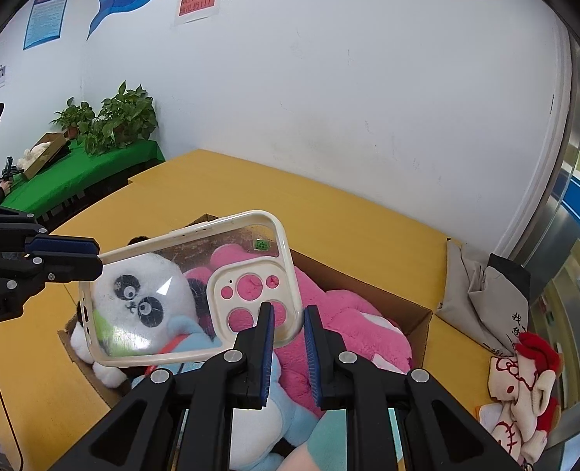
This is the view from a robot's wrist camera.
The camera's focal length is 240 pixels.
The point at 316,333 is how far from the point at 244,420? (Unit: cm) No need to be exact. Write numbers in words. -> sixteen centimetres
Estimate the distance that separates the point at 427,86 and the point at 233,102. (Unit: cm) No need to be exact. Write numbers in words. -> seventy centimetres
The point at 443,243 to the point at 316,191, how far? (Unit: cm) No need to be exact. Write numbers in words. -> forty-six centimetres
Quick one: depth of the point at 233,102? (Unit: cm) No need to be exact. Write numbers in words. -> eighty-two centimetres
is the point at 316,333 behind the point at 186,59 depth-wise
True or false? -> false
Which one's nearer, the point at 443,243 or the point at 427,86? -> the point at 427,86
